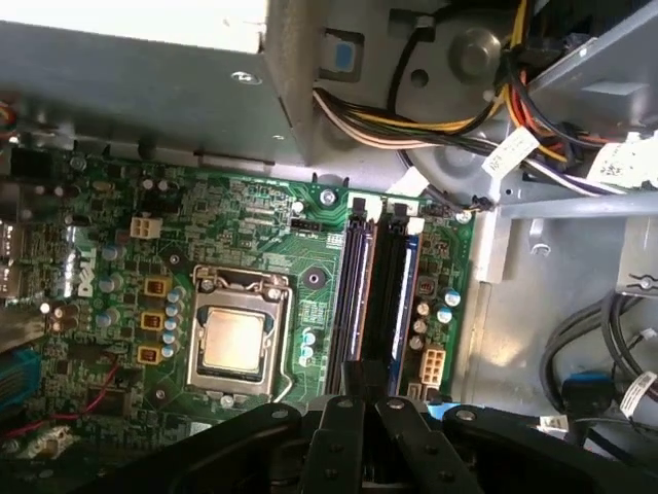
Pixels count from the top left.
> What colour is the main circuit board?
The main circuit board is green.
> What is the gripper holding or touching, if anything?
The gripper's tips are over the lower end of the memory slots, but it isn't clear whether they are holding or touching anything.
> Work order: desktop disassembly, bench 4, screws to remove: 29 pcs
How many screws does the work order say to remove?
29 pcs
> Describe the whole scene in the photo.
The photo looks down into an open metal computer case with a green Dell motherboard on the left. A processor sits in its metal frame, with long memory slots to its right and bundles of coloured wires running across the top right. A black gripper reaches in from the bottom edge.
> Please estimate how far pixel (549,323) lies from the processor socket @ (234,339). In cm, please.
approximately 18.0 centimetres
